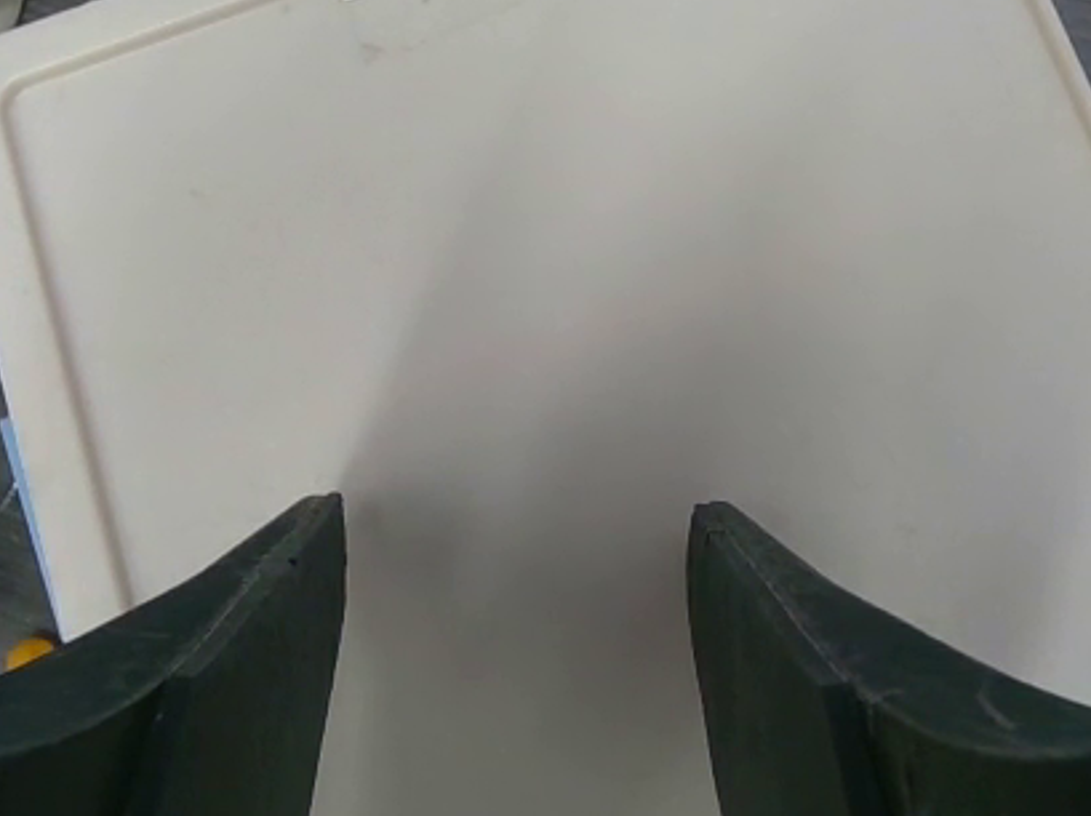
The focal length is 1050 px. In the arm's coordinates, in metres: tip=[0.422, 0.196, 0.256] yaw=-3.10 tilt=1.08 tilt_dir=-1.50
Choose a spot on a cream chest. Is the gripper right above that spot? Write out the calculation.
Cream chest: at (569, 278)
Spot straight below the gripper: (513, 523)
Error right in the picture ~ 0.009 m
Error up in the picture ~ 0.037 m
Picture right, in the arm's axes = (cos(yaw), sin(yaw)) = (cos(-3.10), sin(-3.10)) = (-0.999, -0.042)
Picture up, in the arm's axes = (-sin(yaw), cos(yaw)) = (0.042, -0.999)
Move = error right * picture right + error up * picture up = 0.009 * (-0.999, -0.042) + 0.037 * (0.042, -0.999) = (-0.007, -0.037) m
New position = tip + move = (0.422, 0.196) + (-0.007, -0.037) = (0.415, 0.159) m
Distance to move = sqrt((-0.007)**2 + (-0.037)**2) = 0.038 m
Lined up (within 0.02 m)? 0.038 >= 0.02, so no
